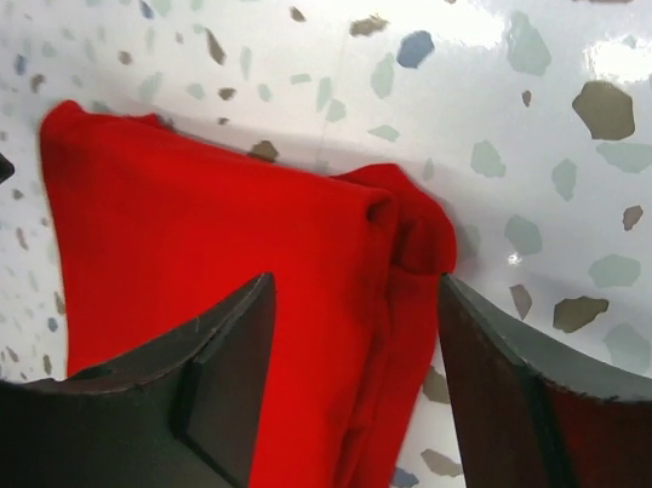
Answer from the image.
lateral correction for the red cloth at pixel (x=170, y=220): left
remaining stroke from fingertips to the red cloth: 7 centimetres
